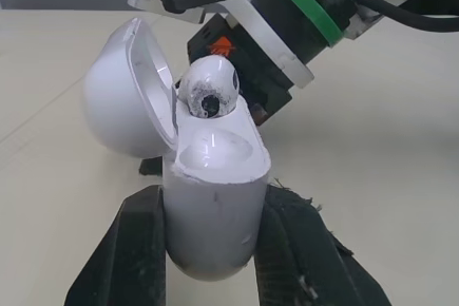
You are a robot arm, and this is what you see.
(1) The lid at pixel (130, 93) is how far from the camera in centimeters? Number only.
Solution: 8.0
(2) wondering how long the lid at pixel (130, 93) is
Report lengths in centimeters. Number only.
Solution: 3.0
